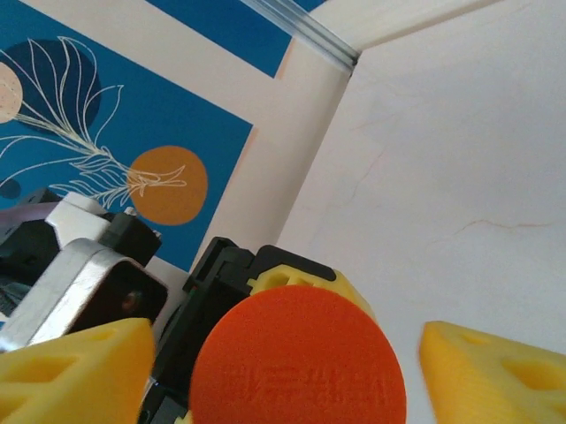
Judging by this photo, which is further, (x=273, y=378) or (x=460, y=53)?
(x=460, y=53)

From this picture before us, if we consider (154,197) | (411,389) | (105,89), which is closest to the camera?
(411,389)

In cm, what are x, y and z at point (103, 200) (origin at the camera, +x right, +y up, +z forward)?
(-33.8, 2.1, 65.9)

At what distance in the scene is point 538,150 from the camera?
0.338 m

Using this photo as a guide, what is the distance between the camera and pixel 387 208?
1.608 ft

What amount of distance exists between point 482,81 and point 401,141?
5.03 inches

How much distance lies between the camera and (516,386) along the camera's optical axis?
0.060m

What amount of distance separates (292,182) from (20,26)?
0.562m

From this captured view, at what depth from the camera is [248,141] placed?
2.450ft

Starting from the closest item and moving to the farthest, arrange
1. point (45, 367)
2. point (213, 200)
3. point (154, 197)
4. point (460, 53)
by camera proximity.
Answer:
point (45, 367), point (460, 53), point (154, 197), point (213, 200)

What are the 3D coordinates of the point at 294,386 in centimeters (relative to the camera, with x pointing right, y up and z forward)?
(0.3, -4.0, 7.9)

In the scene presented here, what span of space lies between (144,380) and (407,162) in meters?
0.467

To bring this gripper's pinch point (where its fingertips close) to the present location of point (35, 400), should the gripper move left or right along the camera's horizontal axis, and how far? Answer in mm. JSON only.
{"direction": "left", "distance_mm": 41}

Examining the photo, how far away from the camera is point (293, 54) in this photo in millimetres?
751

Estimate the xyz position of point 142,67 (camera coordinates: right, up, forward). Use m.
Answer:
(-0.259, 0.270, 0.645)

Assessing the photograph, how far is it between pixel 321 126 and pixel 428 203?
427 mm

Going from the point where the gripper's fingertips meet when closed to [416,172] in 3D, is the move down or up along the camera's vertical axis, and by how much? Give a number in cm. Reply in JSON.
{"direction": "up", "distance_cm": 8.7}

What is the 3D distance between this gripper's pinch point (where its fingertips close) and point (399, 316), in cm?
35.1

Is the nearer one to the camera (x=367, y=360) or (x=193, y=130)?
(x=367, y=360)

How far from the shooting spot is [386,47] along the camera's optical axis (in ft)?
2.156

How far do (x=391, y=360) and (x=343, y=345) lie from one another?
0.037 feet

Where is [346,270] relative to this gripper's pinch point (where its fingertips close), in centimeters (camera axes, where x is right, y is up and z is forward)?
(9.5, -5.3, 42.1)

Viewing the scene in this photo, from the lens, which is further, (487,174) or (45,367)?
(487,174)

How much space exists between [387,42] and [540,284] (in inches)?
20.82

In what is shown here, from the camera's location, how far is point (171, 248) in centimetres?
72.4

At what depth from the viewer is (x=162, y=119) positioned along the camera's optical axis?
0.674m

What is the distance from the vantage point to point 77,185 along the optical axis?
63.6 cm
